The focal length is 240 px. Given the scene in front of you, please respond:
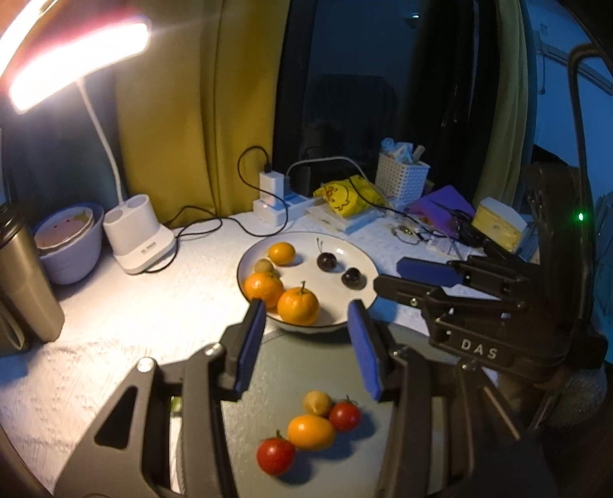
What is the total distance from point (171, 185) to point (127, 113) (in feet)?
0.492

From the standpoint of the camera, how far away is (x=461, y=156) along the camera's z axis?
822 millimetres

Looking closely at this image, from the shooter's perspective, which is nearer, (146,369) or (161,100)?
(146,369)

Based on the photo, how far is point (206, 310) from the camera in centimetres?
25.5

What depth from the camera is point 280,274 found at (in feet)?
1.024

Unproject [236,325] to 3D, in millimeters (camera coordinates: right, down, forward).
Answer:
(-30, 34, 95)

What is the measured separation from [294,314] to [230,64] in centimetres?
35.7

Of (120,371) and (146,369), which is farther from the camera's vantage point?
(120,371)

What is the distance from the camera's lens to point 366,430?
15.7cm

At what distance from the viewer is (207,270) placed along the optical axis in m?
0.311

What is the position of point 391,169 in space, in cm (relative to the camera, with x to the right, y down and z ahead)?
(19.9, -17.8, 49.4)

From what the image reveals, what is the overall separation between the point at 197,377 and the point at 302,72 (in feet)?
1.726

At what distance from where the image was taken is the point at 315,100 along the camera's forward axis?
1.550 feet

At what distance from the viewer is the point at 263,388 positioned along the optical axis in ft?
0.613

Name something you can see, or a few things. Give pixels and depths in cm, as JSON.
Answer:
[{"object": "white plate", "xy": [307, 270], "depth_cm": 32.4}, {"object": "kumquat", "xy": [311, 431], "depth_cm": 13.5}, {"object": "small yellowish fruit", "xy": [264, 265], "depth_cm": 29.3}, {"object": "pale yellow fruit", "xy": [317, 402], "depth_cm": 16.1}]

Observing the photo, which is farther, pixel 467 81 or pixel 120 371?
pixel 467 81

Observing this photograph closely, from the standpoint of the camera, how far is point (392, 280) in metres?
0.160

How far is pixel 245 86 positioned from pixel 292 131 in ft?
0.603
